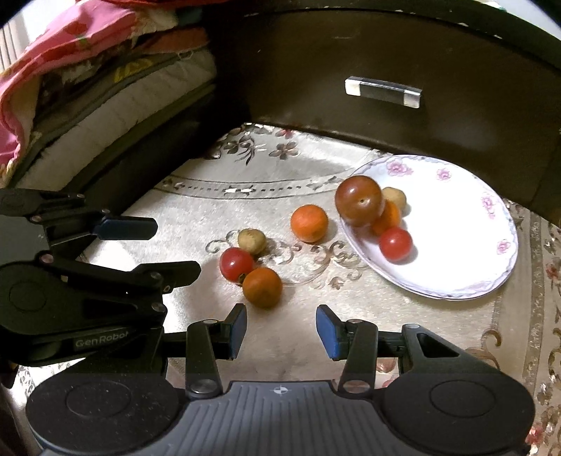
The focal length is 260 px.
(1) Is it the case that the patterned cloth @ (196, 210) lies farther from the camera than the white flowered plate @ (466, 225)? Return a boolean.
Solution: true
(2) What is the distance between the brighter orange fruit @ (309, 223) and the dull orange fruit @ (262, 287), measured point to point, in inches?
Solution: around 2.8 in
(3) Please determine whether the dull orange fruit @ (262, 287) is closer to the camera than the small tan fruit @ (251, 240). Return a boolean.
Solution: true
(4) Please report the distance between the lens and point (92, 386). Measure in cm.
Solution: around 4.5 cm
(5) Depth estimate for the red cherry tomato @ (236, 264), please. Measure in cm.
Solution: around 21.0 cm
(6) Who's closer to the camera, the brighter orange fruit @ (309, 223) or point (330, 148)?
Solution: the brighter orange fruit @ (309, 223)
